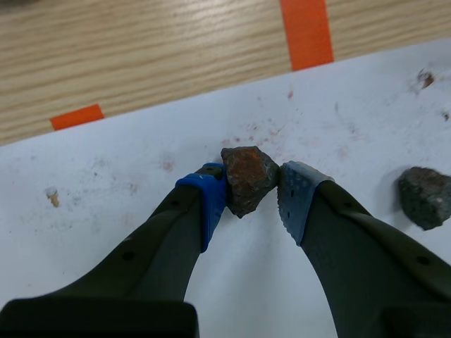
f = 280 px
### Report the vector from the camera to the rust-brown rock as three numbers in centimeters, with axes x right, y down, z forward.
[0.7, 0.2, 12.4]

